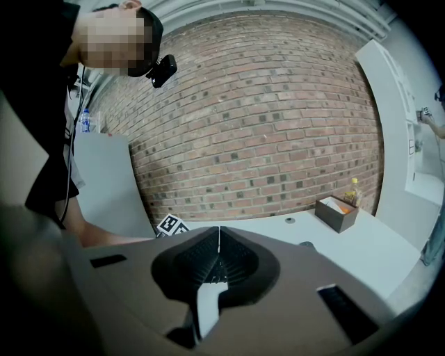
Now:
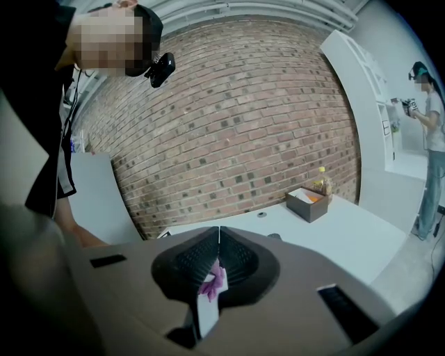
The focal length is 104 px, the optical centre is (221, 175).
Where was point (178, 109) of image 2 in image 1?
[212, 96]
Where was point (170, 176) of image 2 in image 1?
[195, 169]
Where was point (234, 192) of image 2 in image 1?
[263, 193]
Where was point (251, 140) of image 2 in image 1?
[288, 140]
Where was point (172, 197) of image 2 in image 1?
[193, 191]
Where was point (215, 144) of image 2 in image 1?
[251, 139]
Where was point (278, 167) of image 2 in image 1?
[311, 173]
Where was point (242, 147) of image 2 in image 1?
[278, 146]
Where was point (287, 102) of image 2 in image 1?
[325, 106]
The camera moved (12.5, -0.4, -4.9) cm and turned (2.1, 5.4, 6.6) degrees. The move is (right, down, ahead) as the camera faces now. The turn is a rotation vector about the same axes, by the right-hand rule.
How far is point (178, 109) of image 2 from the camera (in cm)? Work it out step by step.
Same point in image 1: (212, 96)
Lens distortion: too large to triangulate
Depth ≈ 59.8 cm
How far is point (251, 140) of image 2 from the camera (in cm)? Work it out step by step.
Same point in image 1: (288, 140)
Lens distortion: too large to triangulate
Depth ≈ 60.8 cm
